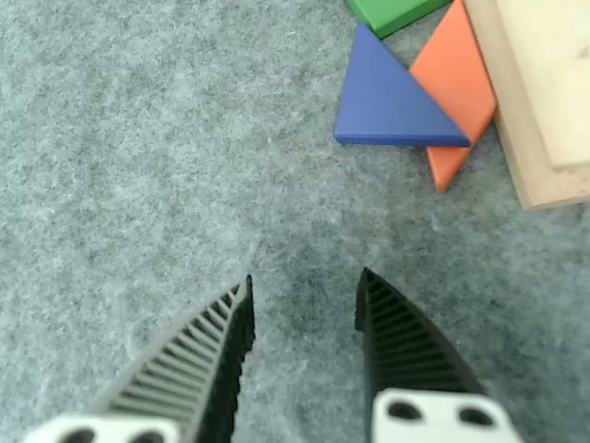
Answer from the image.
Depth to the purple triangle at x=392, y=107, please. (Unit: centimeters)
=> 15.2 centimeters
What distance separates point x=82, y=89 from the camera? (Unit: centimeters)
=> 18.3 centimeters
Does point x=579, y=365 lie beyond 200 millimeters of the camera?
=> Nope
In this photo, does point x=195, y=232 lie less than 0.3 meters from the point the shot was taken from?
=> Yep
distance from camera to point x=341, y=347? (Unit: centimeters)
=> 14.6 centimeters
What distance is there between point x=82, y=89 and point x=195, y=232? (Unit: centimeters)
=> 8.4 centimeters
